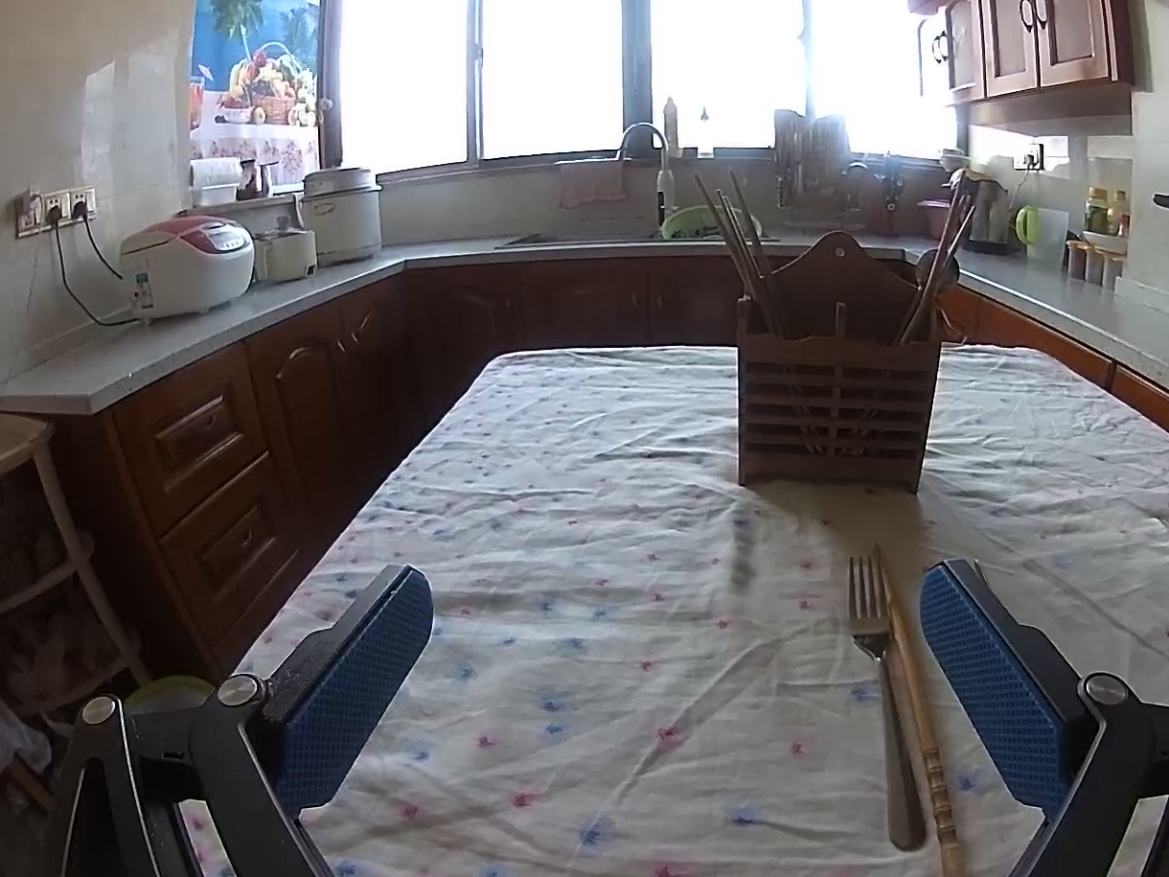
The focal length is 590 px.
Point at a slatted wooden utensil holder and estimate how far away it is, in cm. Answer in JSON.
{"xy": [836, 403], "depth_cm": 41.4}
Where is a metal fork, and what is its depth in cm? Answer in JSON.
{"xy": [868, 594], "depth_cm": 31.4}
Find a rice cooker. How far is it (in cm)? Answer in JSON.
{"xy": [181, 265], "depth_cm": 90.0}
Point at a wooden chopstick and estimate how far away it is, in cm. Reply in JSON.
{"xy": [952, 866], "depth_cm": 14.7}
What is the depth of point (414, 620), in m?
0.094
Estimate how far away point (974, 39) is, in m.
1.364
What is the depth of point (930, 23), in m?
1.639
